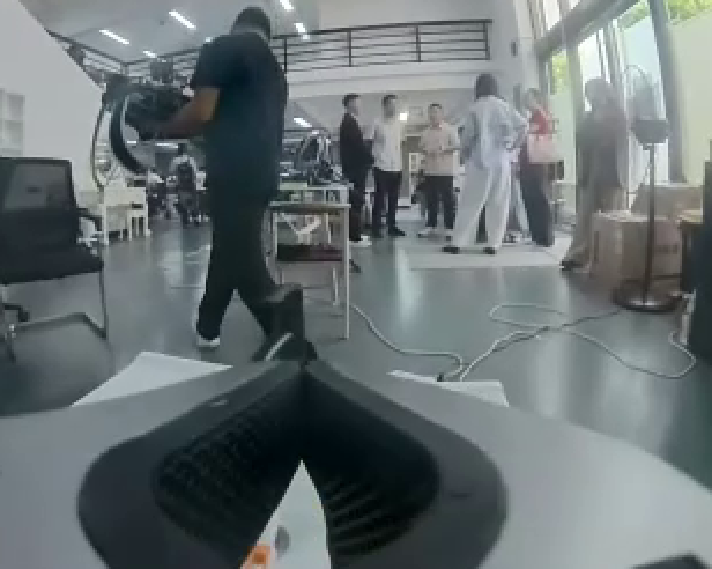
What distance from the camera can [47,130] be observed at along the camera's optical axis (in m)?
3.000

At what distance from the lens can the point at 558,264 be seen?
2.845m

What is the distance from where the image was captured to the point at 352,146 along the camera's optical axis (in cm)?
342.2

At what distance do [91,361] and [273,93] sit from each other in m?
1.478

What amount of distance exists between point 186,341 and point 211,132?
105.1cm

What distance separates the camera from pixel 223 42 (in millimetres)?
1093

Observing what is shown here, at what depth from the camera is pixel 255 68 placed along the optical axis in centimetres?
115.1

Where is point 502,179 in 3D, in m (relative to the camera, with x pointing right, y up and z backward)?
(1.338, 0.890, -2.988)

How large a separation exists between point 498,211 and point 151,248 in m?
3.883

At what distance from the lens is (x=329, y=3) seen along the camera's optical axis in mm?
4674

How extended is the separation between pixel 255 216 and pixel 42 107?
13.162 feet

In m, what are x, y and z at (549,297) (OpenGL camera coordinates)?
(1.234, -0.121, -2.200)

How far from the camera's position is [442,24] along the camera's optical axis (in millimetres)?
4554

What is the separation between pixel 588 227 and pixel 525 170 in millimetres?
918

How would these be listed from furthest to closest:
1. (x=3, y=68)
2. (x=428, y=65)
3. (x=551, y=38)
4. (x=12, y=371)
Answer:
(x=428, y=65), (x=551, y=38), (x=3, y=68), (x=12, y=371)

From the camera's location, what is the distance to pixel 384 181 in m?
4.039

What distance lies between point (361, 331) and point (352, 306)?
353 mm

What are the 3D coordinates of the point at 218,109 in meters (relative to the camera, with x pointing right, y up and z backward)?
(-0.535, 0.665, -1.184)

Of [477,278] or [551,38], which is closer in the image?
[477,278]

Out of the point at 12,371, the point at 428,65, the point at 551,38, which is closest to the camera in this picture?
the point at 12,371

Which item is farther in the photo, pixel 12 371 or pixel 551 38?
pixel 551 38

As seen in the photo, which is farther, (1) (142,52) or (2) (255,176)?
(1) (142,52)

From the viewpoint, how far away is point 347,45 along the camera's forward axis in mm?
4895
